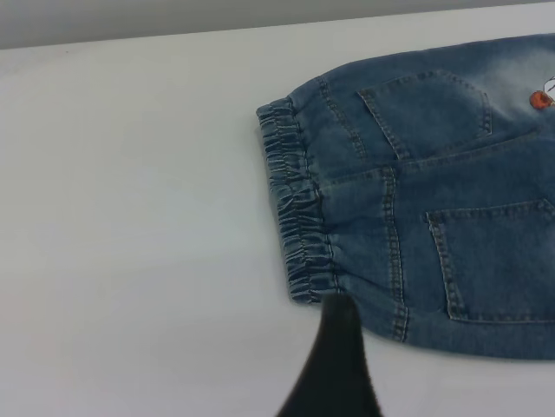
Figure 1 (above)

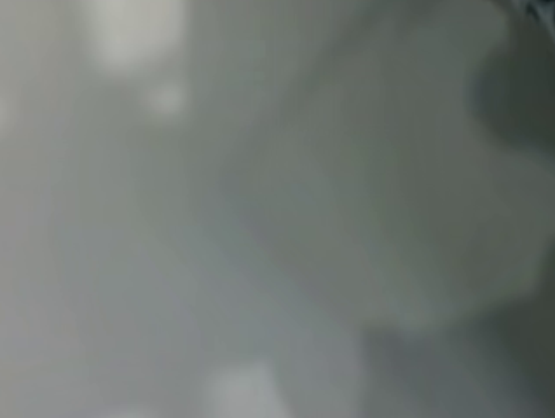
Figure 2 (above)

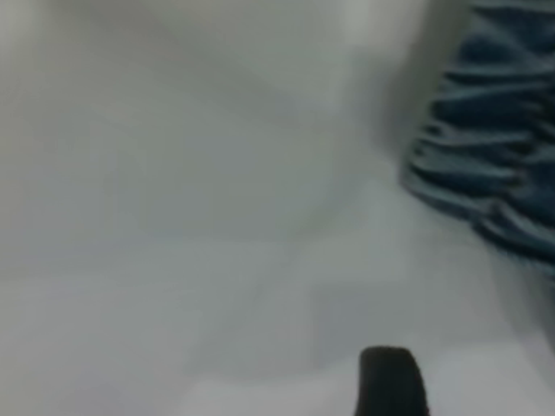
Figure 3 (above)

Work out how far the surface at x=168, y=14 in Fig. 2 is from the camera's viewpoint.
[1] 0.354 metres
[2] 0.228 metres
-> [2]
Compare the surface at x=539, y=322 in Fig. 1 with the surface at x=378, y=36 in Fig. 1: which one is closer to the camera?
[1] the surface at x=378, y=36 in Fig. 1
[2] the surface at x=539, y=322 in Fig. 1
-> [2]
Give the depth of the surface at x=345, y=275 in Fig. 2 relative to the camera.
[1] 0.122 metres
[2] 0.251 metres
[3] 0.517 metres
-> [2]
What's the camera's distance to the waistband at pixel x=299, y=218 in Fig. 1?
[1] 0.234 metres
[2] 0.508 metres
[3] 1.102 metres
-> [2]
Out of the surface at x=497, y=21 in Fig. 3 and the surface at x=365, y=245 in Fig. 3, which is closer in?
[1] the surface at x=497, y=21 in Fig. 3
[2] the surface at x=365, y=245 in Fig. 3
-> [1]
